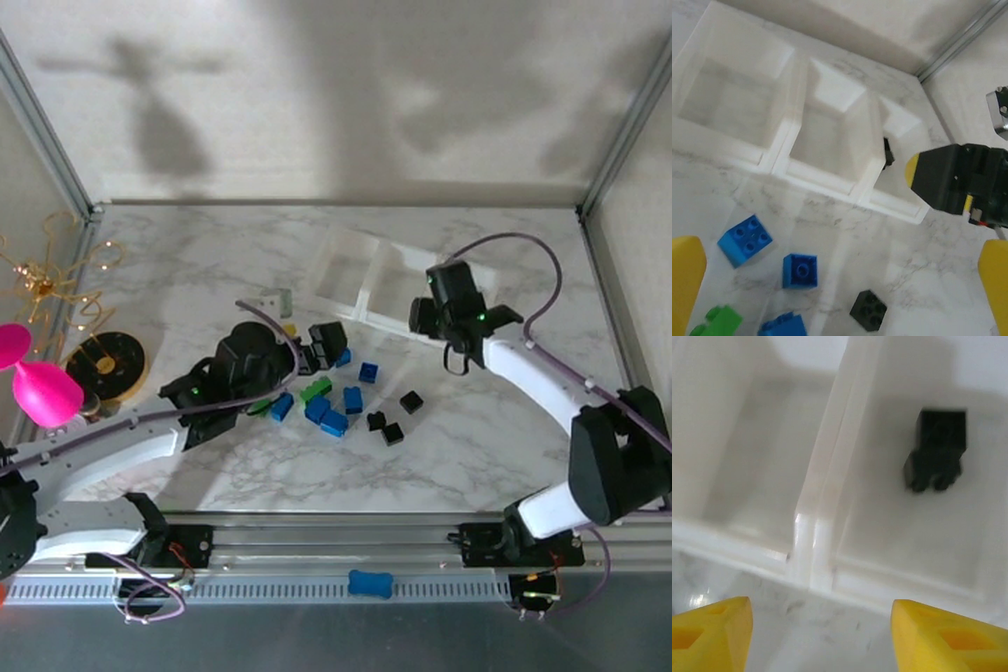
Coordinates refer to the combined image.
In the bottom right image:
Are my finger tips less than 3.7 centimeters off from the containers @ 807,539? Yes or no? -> no
